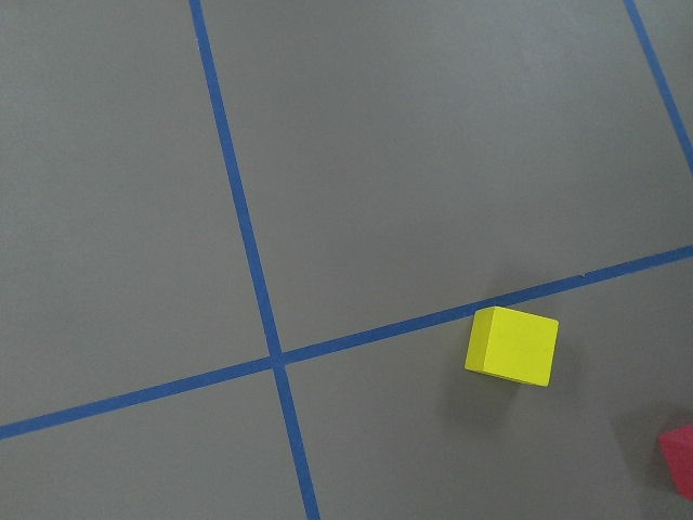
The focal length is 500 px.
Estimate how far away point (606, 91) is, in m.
0.46
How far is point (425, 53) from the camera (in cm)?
45.5
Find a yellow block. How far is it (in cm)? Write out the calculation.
Pixel: (511, 341)
Edge pixels: (471, 337), (553, 352)
Size in pixels = √((553 − 471)² + (352 − 337)²) = 83 px
True size ≈ 6.1 cm
Distance from the camera = focal length × true size / size in pixels = 500 × 6.1 / 83 = 36.7 cm
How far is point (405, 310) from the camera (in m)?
0.42
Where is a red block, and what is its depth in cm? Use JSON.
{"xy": [677, 443], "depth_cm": 38.9}
